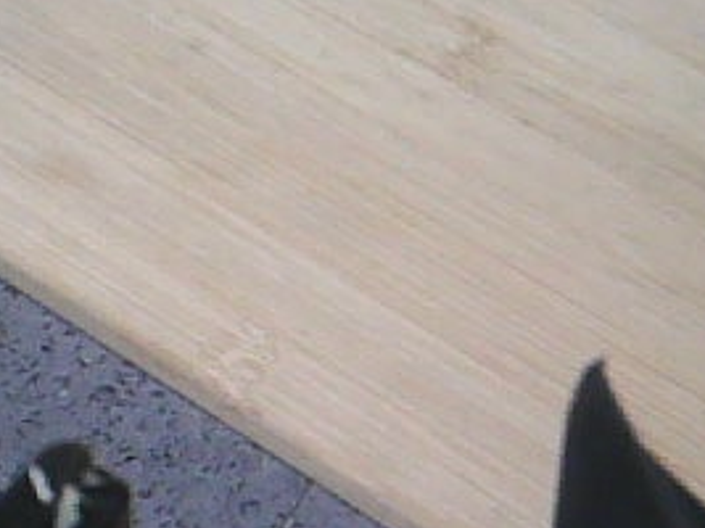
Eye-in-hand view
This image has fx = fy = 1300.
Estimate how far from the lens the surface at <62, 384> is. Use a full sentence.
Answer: From the viewpoint of this photo, the surface at <62, 384> is 0.314 meters away.
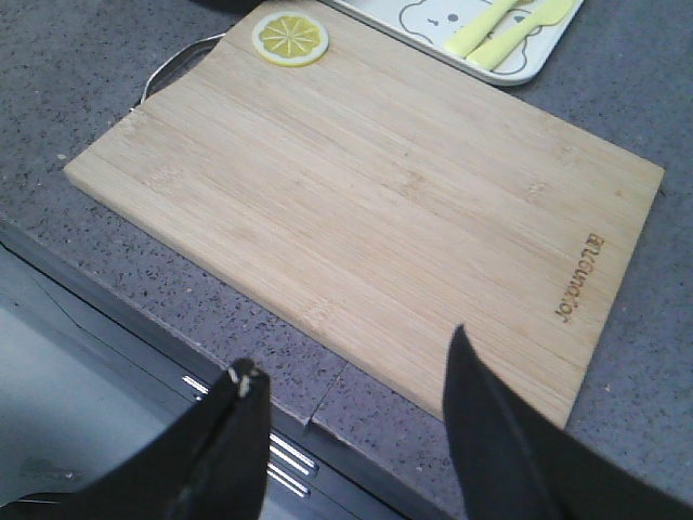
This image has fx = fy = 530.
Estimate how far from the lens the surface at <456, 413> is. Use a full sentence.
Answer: From the viewpoint of this photo, the surface at <456, 413> is 0.095 meters away.
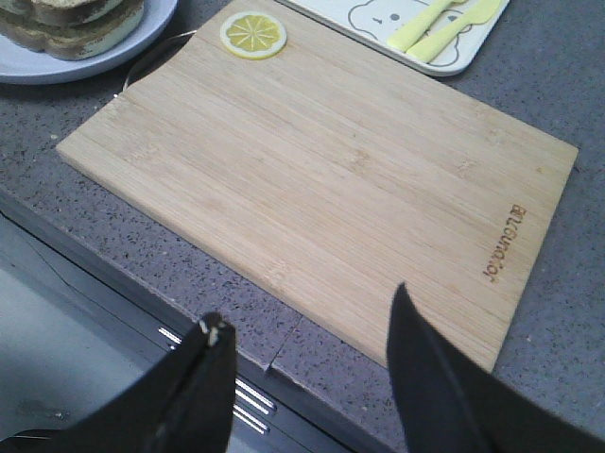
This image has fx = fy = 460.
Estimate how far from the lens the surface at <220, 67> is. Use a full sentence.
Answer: From the viewpoint of this photo, the surface at <220, 67> is 0.390 meters away.
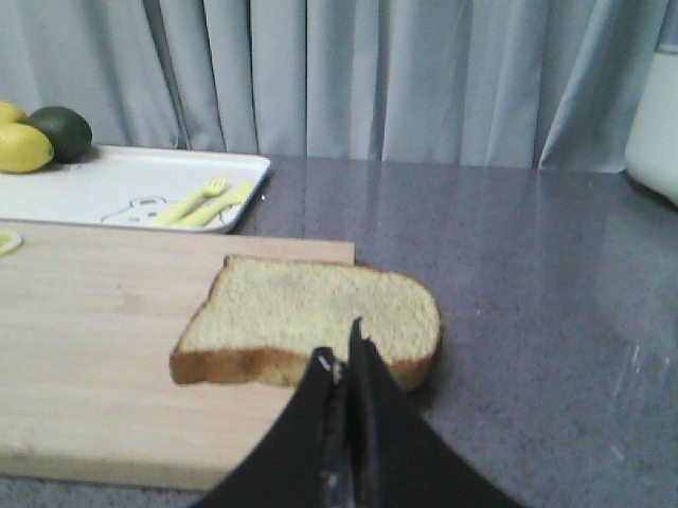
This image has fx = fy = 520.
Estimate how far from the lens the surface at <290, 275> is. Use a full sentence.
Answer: From the viewpoint of this photo, the surface at <290, 275> is 0.344 meters away.
